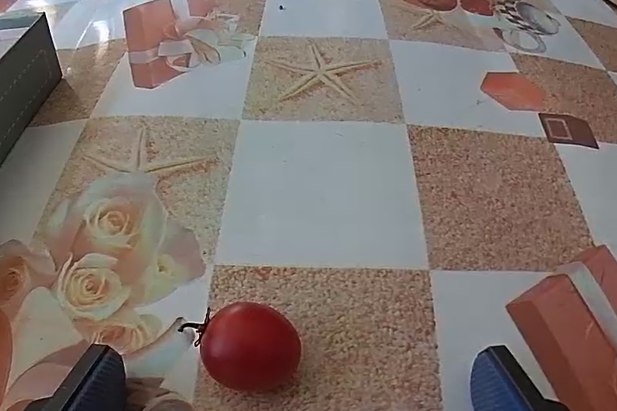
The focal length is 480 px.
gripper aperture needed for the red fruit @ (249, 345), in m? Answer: 0.023 meters
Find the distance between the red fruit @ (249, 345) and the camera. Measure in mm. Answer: 104 millimeters
